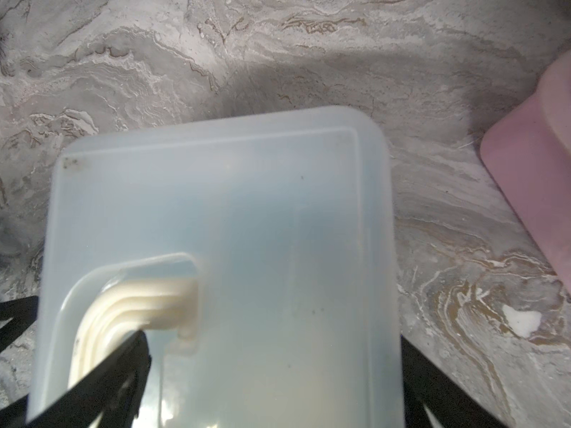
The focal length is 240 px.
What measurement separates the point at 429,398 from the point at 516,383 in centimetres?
14.5

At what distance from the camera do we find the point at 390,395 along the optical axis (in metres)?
0.092

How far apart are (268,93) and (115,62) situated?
18.4 cm

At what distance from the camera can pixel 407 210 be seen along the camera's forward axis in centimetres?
18.5

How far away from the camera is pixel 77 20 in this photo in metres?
0.266

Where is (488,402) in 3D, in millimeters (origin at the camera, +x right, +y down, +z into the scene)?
(131, 114, 168)

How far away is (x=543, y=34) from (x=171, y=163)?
10.45 inches

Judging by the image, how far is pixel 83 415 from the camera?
5.7 cm

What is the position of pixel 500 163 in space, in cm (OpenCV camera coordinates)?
(14.0, -3.1, 16.7)

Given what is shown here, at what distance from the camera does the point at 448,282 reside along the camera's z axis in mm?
177

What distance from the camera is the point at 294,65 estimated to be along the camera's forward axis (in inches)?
8.21

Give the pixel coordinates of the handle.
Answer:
(127, 304)

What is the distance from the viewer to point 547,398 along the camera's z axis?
0.537 feet

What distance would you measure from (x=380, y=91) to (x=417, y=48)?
41mm

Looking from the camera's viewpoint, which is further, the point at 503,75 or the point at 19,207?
the point at 19,207

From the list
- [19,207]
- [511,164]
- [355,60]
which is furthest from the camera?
[19,207]

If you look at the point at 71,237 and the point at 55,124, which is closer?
the point at 71,237

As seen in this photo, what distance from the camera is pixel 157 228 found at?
0.345 feet
